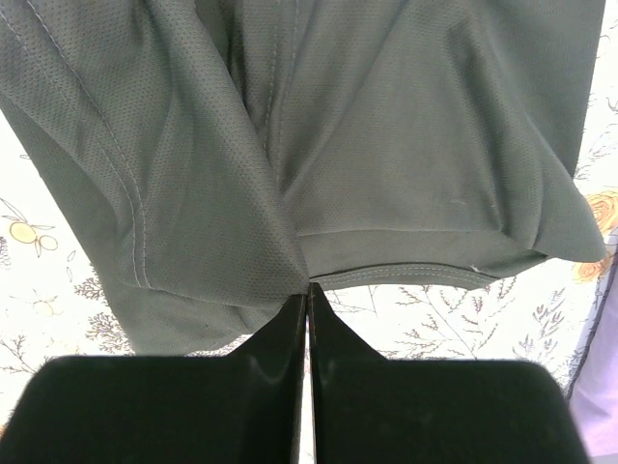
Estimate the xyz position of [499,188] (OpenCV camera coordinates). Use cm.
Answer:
(9.5, -2.4, 18.8)

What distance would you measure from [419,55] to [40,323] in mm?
232

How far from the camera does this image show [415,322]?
246 mm

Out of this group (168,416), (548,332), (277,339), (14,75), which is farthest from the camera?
(548,332)

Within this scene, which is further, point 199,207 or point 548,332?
point 548,332

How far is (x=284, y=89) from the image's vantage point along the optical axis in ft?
0.48

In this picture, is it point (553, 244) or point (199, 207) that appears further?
point (553, 244)

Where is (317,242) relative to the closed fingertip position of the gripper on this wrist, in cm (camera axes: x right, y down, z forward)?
(0.6, -1.6, 5.1)

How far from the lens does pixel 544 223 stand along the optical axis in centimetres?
17.9

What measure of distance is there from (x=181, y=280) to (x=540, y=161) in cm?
16.7

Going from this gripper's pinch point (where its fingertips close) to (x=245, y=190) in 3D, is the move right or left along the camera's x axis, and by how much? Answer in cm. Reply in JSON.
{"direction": "left", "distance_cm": 2.1}

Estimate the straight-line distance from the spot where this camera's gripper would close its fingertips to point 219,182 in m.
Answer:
0.05

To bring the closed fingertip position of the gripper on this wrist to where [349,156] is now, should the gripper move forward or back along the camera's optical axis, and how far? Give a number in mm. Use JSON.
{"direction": "forward", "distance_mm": 28}

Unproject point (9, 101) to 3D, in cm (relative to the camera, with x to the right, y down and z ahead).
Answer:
(-11.2, -5.0, 14.0)

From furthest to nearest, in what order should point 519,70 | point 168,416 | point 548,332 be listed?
1. point 548,332
2. point 519,70
3. point 168,416

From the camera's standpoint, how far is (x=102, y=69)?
0.456ft

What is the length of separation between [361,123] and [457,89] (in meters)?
0.04

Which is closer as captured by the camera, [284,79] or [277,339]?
[277,339]

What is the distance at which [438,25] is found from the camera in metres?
0.15

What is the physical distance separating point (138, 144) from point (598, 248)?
21.5 centimetres

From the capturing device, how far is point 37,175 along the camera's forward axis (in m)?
0.16

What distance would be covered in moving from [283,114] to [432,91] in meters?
0.07

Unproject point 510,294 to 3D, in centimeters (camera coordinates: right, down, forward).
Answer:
(13.1, 3.8, 24.5)

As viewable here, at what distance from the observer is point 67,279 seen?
0.627 ft

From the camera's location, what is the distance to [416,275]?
212 mm

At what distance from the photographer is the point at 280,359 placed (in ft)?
0.24

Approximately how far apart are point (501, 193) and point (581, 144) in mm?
45
